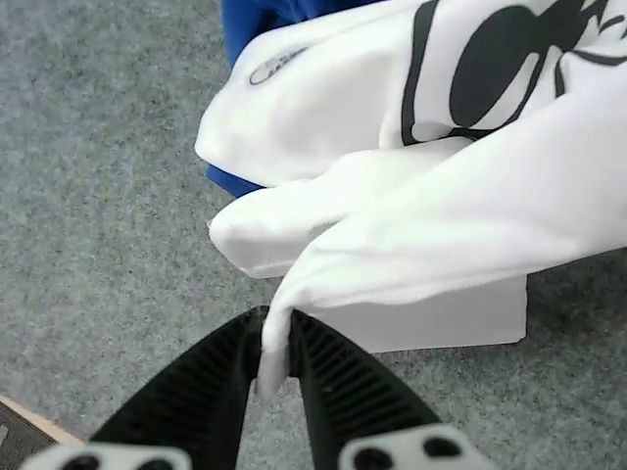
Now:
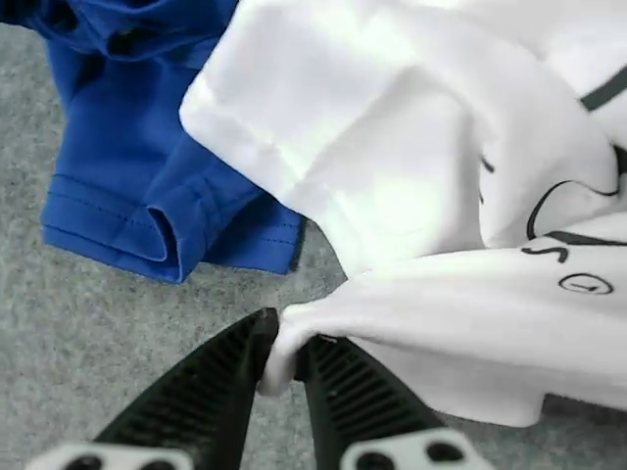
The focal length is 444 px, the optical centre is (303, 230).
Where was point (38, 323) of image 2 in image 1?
[153, 234]
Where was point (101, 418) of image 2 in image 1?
[195, 326]
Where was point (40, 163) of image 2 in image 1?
[187, 93]
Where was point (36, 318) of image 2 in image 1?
[152, 229]
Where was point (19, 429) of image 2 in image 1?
[112, 317]
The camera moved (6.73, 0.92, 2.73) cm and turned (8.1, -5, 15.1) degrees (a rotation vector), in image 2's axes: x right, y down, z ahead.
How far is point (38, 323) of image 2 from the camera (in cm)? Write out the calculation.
In image 1: (153, 234)
Lens distortion: small
With the camera's turn undone = (153, 234) rotated by (-8.1, 5, -15.1) degrees = (207, 330)
Shift in x = 207 - 38 = 169 px
Pixels from centre = 207 - 303 = -96 px
Depth = (focal length * move right - pixels from centre * move ahead) / shift = (444 * 6.73 - (-96) * 2.73) / 169 = (2988.12 - (-262.08)) / 169 = 3250.2 / 169 = 19.2 cm
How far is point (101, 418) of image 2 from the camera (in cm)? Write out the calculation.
In image 1: (195, 326)
Lens distortion: small
With the camera's turn undone = (195, 326) rotated by (-8.1, 5, -15.1) degrees = (269, 413)
Shift in x = 269 - 101 = 168 px
Pixels from centre = 269 - 303 = -34 px
Depth = (focal length * move right - pixels from centre * move ahead) / shift = (444 * 6.73 - (-34) * 2.73) / 168 = (2988.12 - (-92.82)) / 168 = 3080.94 / 168 = 18.3 cm
